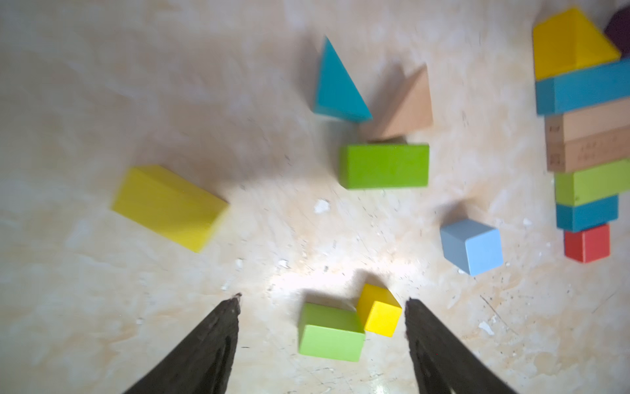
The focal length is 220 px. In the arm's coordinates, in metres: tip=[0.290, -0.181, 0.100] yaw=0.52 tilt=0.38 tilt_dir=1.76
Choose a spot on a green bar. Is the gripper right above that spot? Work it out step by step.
Green bar: pixel (377, 166)
Spot straight below the gripper: (303, 241)
Gap right in the image ~ 0.049 m
Gap up in the image ~ 0.058 m
Image right, in the arm's axes = (cos(yaw), sin(yaw)) = (cos(0.52), sin(0.52)) = (0.868, 0.497)
Image up, in the arm's axes = (-sin(yaw), cos(yaw)) = (-0.497, 0.868)
Move = gap right * image right + gap up * image up = 0.049 * (0.868, 0.497) + 0.058 * (-0.497, 0.868) = (0.014, 0.075) m
New position = tip + move = (0.290, -0.181) + (0.014, 0.075) = (0.304, -0.106) m
Length of the move = sqrt(0.014**2 + 0.075**2) = 0.076 m
Lined up (within 0.02 m)? 0.076 >= 0.02, so no
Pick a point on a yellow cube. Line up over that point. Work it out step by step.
Yellow cube: pixel (379, 311)
Spot straight below the gripper: (303, 241)
Gap right in the image ~ 0.058 m
Gap up in the image ~ -0.048 m
Image right, in the arm's axes = (cos(yaw), sin(yaw)) = (cos(0.52), sin(0.52)) = (0.868, 0.497)
Image up, in the arm's axes = (-sin(yaw), cos(yaw)) = (-0.497, 0.868)
Move = gap right * image right + gap up * image up = 0.058 * (0.868, 0.497) + (-0.048) * (-0.497, 0.868) = (0.074, -0.013) m
New position = tip + move = (0.290, -0.181) + (0.074, -0.013) = (0.364, -0.194) m
Length of the move = sqrt(0.074**2 + (-0.013)**2) = 0.075 m
Already lined up (within 0.02 m)? 0.075 >= 0.02, so no
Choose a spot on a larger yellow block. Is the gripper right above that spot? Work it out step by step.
Larger yellow block: pixel (158, 200)
Spot straight below the gripper: (303, 241)
Gap right in the image ~ -0.093 m
Gap up in the image ~ 0.039 m
Image right, in the arm's axes = (cos(yaw), sin(yaw)) = (cos(0.52), sin(0.52)) = (0.868, 0.497)
Image up, in the arm's axes = (-sin(yaw), cos(yaw)) = (-0.497, 0.868)
Move = gap right * image right + gap up * image up = -0.093 * (0.868, 0.497) + 0.039 * (-0.497, 0.868) = (-0.100, -0.012) m
New position = tip + move = (0.290, -0.181) + (-0.100, -0.012) = (0.190, -0.193) m
Length of the move = sqrt((-0.100)**2 + (-0.012)**2) = 0.101 m
Lined up (within 0.02 m)? 0.101 >= 0.02, so no
